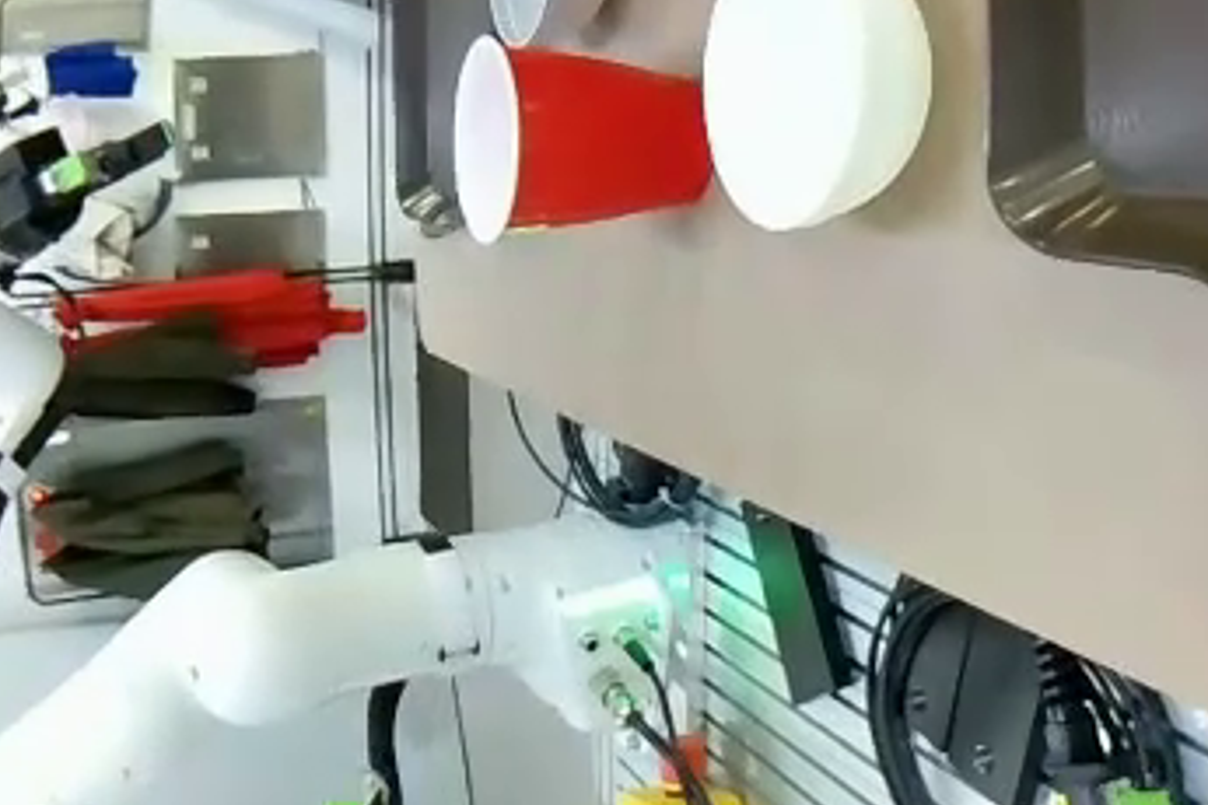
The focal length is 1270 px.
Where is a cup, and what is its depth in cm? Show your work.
Pixel: (561, 138)
Endpoints: (564, 54), (592, 219)
Apparent size = sqrt((592 - 564)**2 + (219 - 54)**2) = 167 px
Actual size ~ 7.9 cm
Distance from the camera = focal length * actual size / apparent size = 1270 * 7.9 / 167 = 60.1 cm
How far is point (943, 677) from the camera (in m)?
0.705
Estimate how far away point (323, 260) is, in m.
4.565
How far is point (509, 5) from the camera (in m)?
0.694
